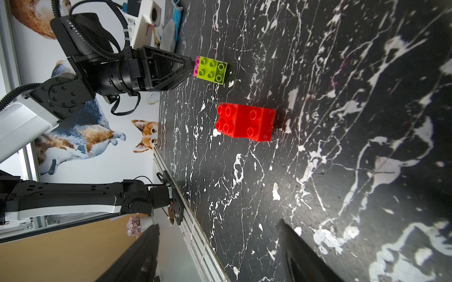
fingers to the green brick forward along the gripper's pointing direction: 21.8 cm
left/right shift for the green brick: 1.4 cm left
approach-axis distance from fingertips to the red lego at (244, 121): 9.0 cm
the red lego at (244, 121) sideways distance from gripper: 2.3 cm right
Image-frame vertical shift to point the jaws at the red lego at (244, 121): up
